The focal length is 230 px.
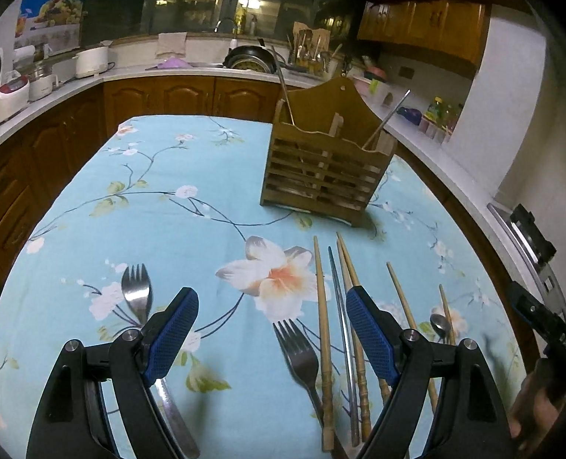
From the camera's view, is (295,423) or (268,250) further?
(268,250)

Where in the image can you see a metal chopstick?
(342, 317)

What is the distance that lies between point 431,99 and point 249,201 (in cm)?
145.0

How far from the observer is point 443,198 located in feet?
1.75

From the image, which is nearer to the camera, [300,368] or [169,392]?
[169,392]

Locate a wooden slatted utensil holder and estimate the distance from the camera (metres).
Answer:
[324,167], 0.260 metres

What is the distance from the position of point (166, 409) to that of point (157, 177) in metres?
0.30

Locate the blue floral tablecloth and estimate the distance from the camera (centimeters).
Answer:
(192, 215), 25.9 centimeters

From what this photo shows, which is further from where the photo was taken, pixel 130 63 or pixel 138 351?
pixel 130 63

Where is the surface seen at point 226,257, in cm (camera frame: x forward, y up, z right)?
(22.9, -2.9, -5.8)

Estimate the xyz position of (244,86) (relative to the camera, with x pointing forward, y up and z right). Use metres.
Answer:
(1.035, 0.764, -0.196)

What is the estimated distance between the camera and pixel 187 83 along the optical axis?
0.96 m

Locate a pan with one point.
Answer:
(250, 58)

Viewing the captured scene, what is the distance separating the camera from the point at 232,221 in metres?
0.27

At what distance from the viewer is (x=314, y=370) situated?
0.541 feet

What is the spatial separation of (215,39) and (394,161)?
4.989ft

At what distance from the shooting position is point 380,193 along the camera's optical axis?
406 mm

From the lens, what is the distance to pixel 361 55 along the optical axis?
4.750 feet

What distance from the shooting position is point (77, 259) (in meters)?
0.17

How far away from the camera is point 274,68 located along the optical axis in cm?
109.5

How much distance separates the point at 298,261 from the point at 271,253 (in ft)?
0.10

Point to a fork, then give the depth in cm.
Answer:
(298, 351), 17.5 cm
